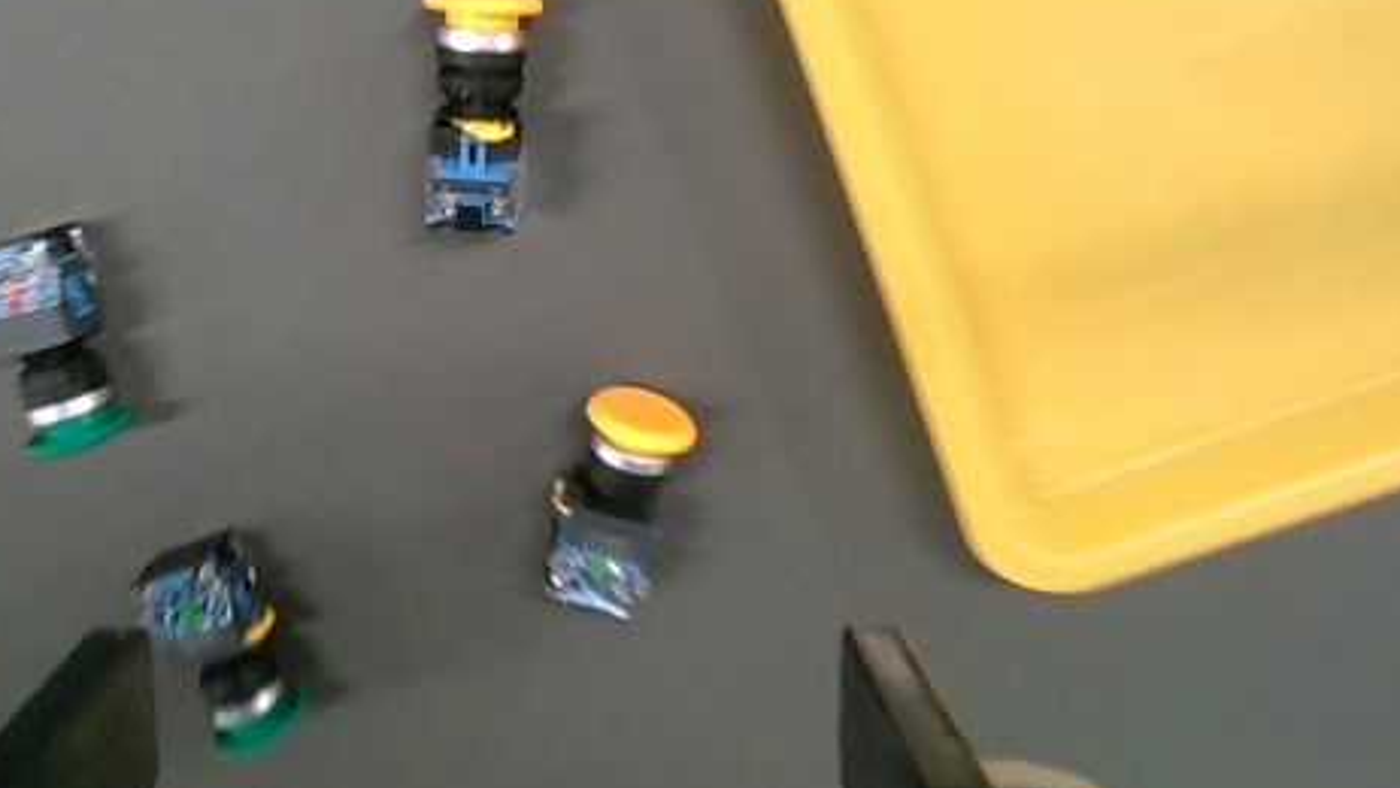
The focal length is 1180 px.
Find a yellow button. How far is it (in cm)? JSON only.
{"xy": [634, 419], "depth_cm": 41.8}
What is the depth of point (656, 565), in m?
0.456
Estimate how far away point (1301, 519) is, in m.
0.442
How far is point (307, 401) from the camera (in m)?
0.441
